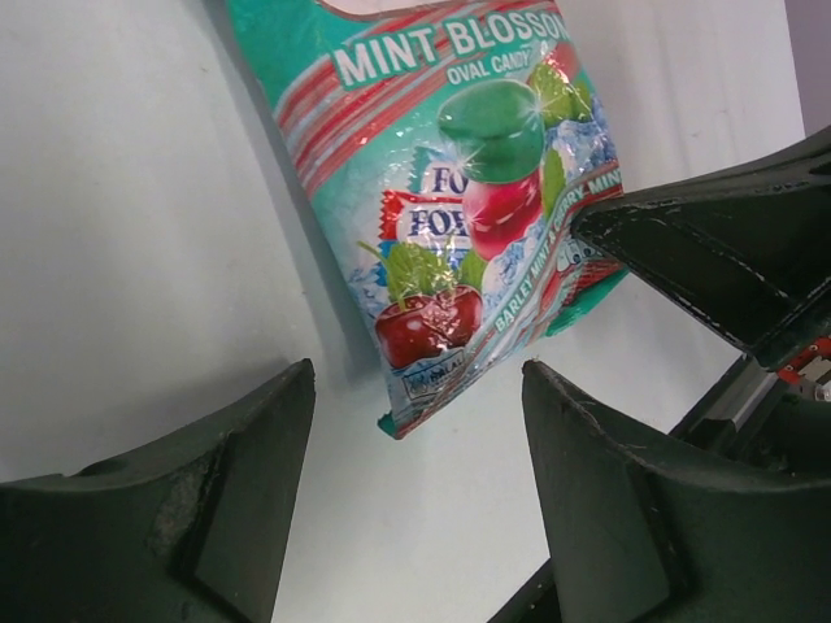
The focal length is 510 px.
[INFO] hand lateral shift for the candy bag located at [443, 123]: Right by 0.9cm.
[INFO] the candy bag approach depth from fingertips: 5.1cm.
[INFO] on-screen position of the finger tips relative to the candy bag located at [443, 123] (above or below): Below.
